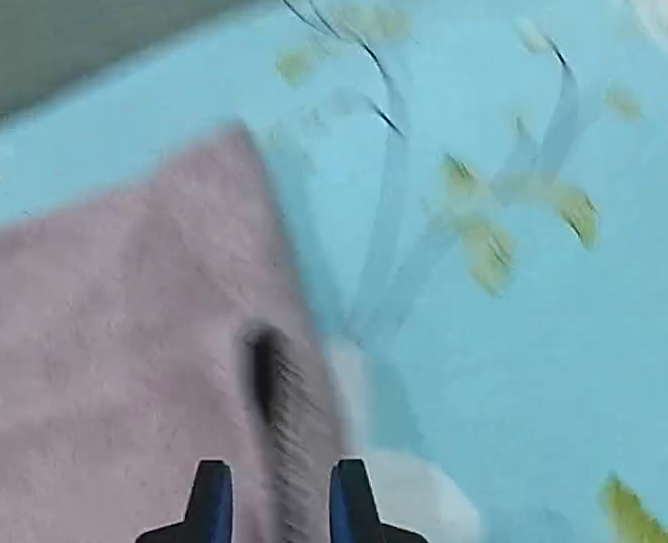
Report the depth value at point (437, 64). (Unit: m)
About 0.242 metres

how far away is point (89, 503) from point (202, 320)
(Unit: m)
About 0.072 metres

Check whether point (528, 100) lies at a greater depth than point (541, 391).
Yes

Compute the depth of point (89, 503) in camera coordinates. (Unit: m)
About 0.182 metres

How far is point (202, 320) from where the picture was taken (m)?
About 0.196 metres

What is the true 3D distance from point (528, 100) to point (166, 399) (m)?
About 0.163 metres

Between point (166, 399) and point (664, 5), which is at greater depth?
Point (664, 5)

